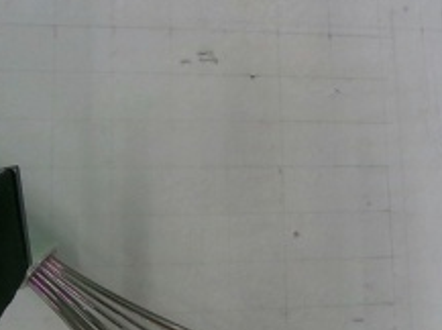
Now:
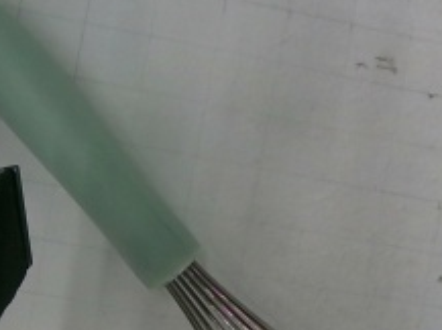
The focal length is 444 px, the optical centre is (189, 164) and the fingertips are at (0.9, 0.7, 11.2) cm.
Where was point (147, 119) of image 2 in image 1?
[2, 142]
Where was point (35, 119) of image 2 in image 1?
out of view
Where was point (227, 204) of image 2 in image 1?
[87, 205]
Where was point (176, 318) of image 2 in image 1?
[48, 318]
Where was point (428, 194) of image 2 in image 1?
[267, 161]
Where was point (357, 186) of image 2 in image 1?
[203, 166]
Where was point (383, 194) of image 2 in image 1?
[228, 169]
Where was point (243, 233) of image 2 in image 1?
[108, 227]
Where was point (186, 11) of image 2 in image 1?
[21, 43]
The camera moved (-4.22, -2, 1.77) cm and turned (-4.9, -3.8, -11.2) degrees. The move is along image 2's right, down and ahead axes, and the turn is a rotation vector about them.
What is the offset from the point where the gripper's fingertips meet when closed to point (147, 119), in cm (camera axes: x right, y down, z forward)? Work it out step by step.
Match in image 1: (2, 142)
Lens distortion: small
Without the rotation = (2, 142) rotated by (4.9, 3.8, 11.2) degrees = (45, 72)
Disparity in x = 45 - 147 = -102 px
Pixels from centre = 45 - 189 = -144 px
Depth = (focal length * move right - pixels from centre * move ahead) / disparity = (444 * (-4.22) - (-144) * 1.77) / (-102) = (-1873.68 - (-254.88)) / (-102) = -1618.8 / (-102) = 15.9 cm
Right of the camera = (x - centre x) * depth / focal length = (147 - 189) * 15.9 / 444 = -1.5 cm
Down from the camera = (y - centre y) * depth / focal length = (119 - 164) * 15.9 / 444 = -1.6 cm
From the fingertips = (right, down, depth) - fingertips = (-1.5, -1.6, 15.9) - (0.9, 0.7, 11.2) = (-2.4, -2.3, 4.7) cm
Between the fingers? no
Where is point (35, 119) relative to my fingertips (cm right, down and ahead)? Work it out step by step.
Match in image 1: out of view, so can't triangulate
Depth ≈ 14.4 cm
Right of the camera = (x - centre x) * depth / focal length = (35 - 189) * 14.4 / 444 = -5.0 cm
Down from the camera = (y - centre y) * depth / focal length = (119 - 164) * 14.4 / 444 = -1.5 cm
From the fingertips = (right, down, depth) - fingertips = (-5.0, -1.5, 14.4) - (0.9, 0.7, 11.2) = (-5.9, -2.2, 3.2) cm
Between the fingers? no
